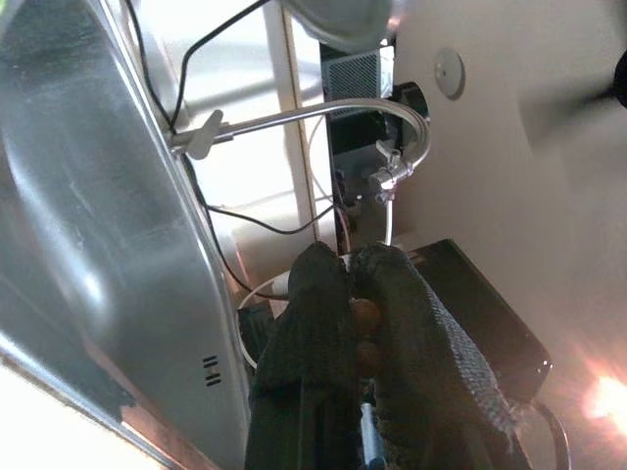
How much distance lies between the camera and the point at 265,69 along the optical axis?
22.64 inches

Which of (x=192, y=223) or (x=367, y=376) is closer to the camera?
(x=367, y=376)

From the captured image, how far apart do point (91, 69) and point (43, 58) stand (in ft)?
0.132

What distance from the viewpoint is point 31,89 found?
395 millimetres

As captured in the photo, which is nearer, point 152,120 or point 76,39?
point 76,39

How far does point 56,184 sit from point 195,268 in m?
0.216

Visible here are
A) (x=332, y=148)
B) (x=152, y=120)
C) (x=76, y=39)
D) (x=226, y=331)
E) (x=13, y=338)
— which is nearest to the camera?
(x=13, y=338)

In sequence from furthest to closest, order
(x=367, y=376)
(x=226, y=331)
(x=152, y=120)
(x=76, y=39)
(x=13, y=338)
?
(x=226, y=331), (x=152, y=120), (x=76, y=39), (x=13, y=338), (x=367, y=376)

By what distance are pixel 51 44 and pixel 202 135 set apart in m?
0.177

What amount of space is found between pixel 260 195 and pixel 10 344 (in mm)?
641

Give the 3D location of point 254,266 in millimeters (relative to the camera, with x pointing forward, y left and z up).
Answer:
(843, 133, -69)

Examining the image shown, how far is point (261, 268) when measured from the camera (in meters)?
0.853

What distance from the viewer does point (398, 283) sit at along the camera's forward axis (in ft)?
0.252

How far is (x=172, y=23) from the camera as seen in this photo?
0.496m

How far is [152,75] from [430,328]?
1.791ft

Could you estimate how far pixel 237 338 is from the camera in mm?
606

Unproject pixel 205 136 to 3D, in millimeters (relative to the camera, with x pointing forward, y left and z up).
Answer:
(504, 142, 125)

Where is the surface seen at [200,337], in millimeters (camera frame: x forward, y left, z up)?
(560, 165, -146)

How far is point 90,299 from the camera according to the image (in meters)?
0.546

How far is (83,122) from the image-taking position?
0.437 meters

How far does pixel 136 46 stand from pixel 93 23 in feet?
0.334

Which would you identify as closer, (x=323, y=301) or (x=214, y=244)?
(x=323, y=301)

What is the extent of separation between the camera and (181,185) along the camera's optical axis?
1.809 feet
